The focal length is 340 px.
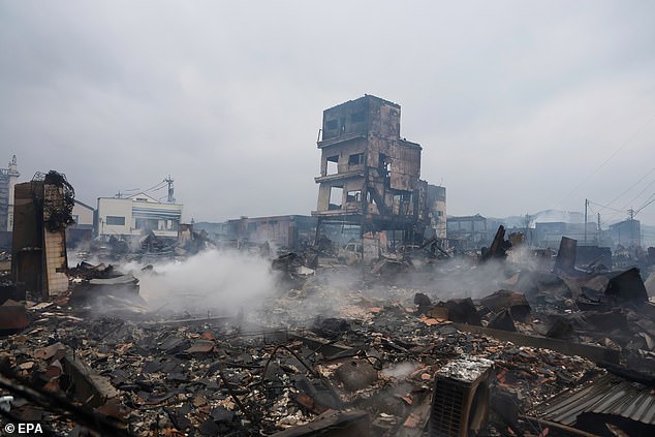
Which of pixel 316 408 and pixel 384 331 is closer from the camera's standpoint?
pixel 316 408

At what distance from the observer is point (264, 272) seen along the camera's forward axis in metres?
14.7

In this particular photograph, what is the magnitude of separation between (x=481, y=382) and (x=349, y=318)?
5.97 meters

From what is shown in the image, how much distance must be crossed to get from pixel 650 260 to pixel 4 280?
34859 millimetres

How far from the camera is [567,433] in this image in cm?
363

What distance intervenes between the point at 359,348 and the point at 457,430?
3016 millimetres

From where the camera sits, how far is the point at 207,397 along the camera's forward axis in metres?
4.62

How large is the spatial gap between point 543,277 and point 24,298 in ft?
52.2

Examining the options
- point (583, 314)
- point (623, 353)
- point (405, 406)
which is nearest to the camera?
point (405, 406)

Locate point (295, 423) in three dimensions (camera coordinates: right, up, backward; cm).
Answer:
(-38, -246, -412)

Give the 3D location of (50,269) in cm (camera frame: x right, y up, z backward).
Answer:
(-755, -138, -932)

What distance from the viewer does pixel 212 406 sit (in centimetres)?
441

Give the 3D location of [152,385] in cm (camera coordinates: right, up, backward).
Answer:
(-246, -235, -480)

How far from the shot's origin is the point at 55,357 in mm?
5316

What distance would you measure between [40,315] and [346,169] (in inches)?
893

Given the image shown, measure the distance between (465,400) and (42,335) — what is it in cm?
758

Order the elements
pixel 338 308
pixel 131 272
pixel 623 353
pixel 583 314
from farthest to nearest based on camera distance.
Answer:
pixel 131 272 → pixel 338 308 → pixel 583 314 → pixel 623 353

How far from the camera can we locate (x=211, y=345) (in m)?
6.08

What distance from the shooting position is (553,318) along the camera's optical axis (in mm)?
8758

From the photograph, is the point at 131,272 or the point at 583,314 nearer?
the point at 583,314

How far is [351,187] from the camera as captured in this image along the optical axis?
27.5m

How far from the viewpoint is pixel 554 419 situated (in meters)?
3.84

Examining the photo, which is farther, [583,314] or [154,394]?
[583,314]
